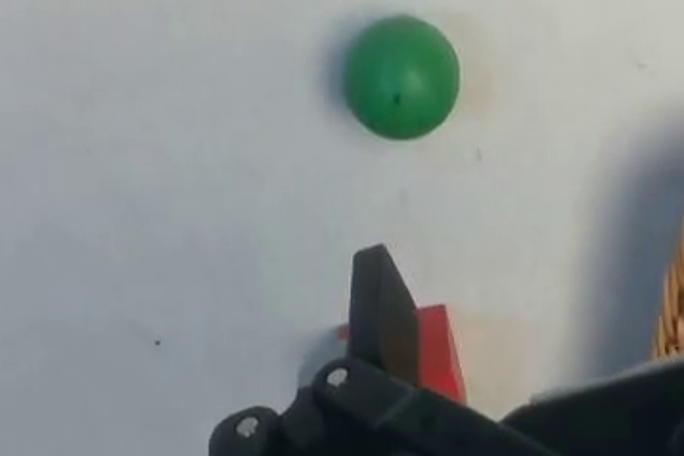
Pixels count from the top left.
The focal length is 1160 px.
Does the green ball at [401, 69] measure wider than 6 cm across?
No

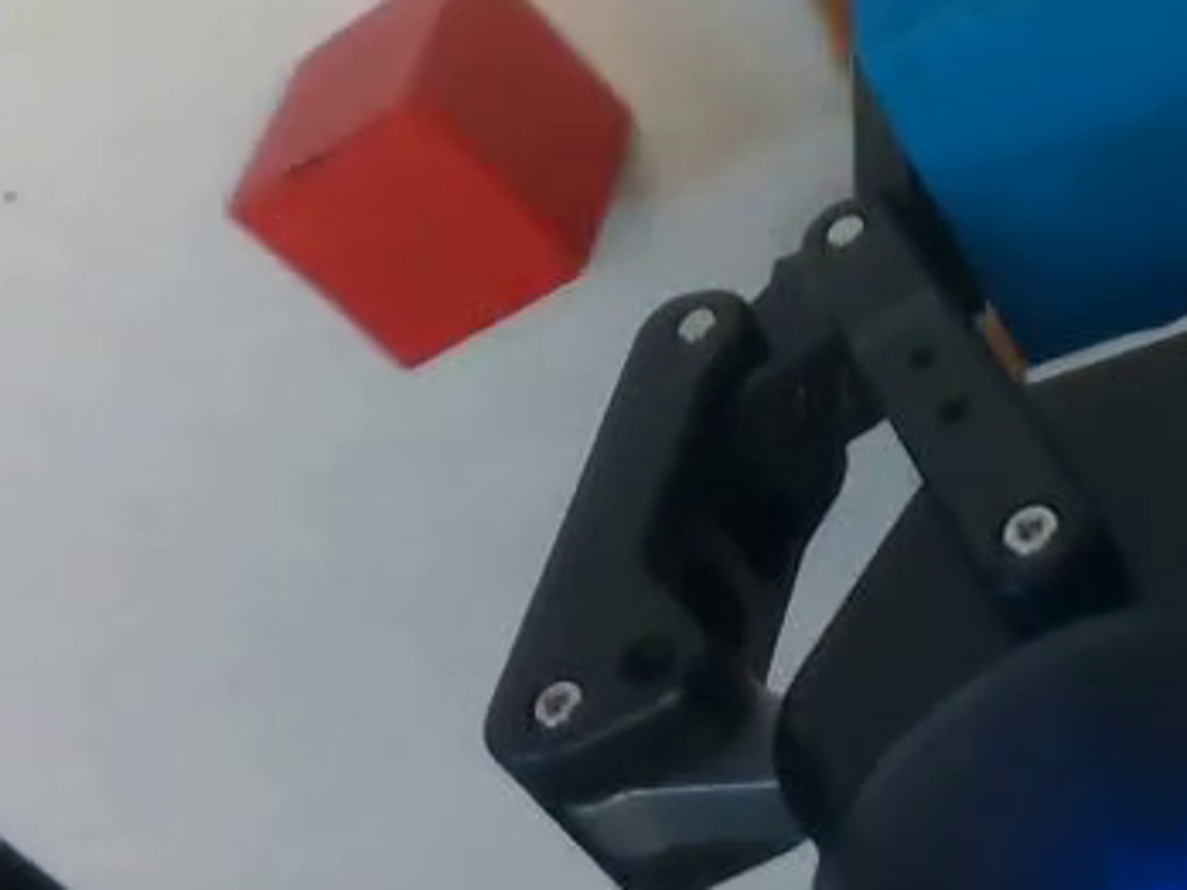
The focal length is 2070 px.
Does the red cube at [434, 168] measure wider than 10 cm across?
No

